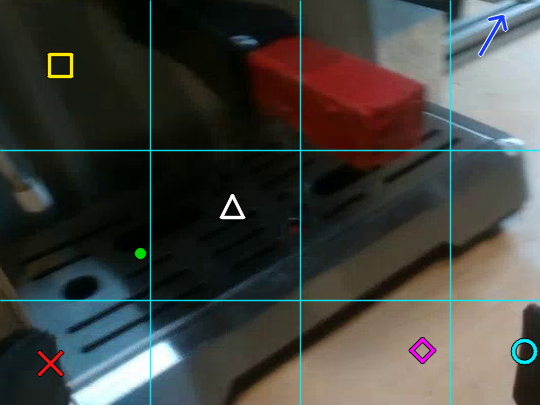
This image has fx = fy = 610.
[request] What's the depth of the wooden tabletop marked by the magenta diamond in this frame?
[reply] 31.6 centimetres
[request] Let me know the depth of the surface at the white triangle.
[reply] 34.3 centimetres
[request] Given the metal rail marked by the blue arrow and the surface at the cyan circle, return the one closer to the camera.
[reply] the surface at the cyan circle
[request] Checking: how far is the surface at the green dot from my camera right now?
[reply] 31.7 centimetres
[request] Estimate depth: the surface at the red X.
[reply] 11.4 centimetres
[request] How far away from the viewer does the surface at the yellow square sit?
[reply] 31.3 centimetres
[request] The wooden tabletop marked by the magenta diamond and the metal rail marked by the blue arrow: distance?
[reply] 40.5 centimetres
